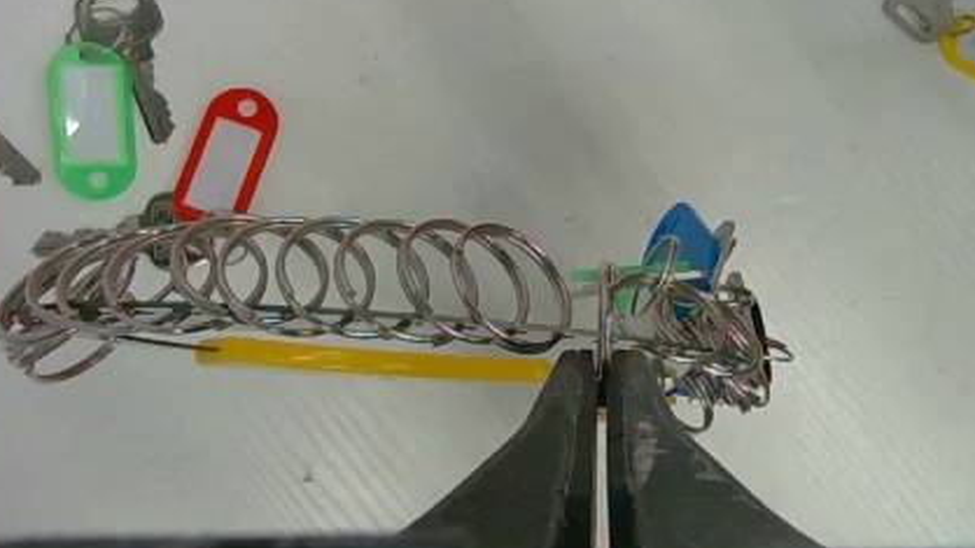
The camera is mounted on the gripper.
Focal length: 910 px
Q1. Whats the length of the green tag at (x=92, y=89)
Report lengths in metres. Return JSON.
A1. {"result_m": 0.048}

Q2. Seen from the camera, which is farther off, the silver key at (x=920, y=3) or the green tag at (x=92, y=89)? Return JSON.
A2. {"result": "silver key"}

